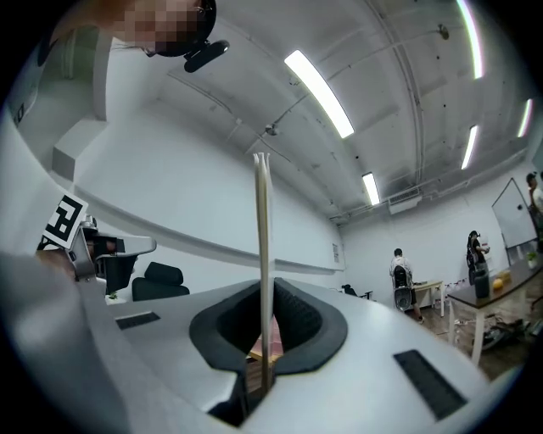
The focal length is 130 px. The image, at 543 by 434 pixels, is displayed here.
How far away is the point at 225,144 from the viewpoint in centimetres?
185.8

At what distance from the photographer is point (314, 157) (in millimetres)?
2409

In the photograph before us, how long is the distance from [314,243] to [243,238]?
6.016 ft

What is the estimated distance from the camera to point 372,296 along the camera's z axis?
9.564ft

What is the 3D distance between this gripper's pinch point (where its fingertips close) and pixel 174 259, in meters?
1.42

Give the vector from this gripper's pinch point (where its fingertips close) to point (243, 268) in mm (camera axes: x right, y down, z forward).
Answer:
(-387, 642, 1484)

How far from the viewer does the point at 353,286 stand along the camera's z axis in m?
3.44

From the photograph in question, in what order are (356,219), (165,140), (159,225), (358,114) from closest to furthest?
(159,225), (165,140), (358,114), (356,219)

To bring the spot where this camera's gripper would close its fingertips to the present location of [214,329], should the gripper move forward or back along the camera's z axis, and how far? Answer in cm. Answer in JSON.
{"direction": "back", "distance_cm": 5.1}

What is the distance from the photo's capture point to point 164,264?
922mm

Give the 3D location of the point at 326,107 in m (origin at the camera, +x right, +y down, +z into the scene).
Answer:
(0.623, -1.272, 1.173)

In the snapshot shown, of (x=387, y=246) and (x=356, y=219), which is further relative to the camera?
(x=356, y=219)

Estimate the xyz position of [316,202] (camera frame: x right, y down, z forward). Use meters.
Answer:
(1.201, -0.366, 3.399)

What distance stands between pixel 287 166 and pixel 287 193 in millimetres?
560

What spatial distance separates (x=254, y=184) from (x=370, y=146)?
2.47m

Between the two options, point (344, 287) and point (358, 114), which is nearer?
point (358, 114)

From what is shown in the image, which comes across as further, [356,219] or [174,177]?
[356,219]

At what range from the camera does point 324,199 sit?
3.29 m

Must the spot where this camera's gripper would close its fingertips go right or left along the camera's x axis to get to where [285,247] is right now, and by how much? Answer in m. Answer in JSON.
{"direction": "right", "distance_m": 0.214}

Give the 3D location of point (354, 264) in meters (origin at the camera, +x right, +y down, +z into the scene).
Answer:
(2.687, 1.640, 3.682)

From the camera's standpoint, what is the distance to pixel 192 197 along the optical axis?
1272 millimetres

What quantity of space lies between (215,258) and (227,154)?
1.53 m

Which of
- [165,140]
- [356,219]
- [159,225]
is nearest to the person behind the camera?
[159,225]

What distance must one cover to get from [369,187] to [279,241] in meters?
2.15

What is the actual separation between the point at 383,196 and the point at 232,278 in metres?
4.58

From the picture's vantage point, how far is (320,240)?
3.09 metres

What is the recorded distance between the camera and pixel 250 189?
1954mm
